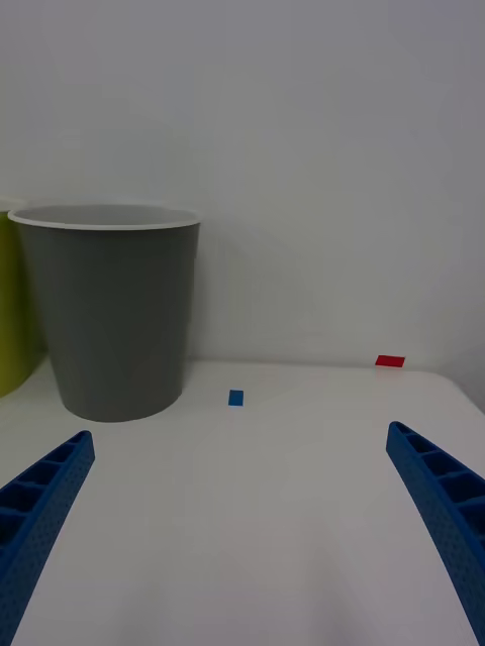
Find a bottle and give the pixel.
Not in view

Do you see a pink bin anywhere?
No

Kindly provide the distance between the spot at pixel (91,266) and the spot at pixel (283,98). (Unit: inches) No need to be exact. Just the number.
13

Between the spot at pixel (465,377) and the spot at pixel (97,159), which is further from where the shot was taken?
spot at pixel (465,377)

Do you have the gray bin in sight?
Yes

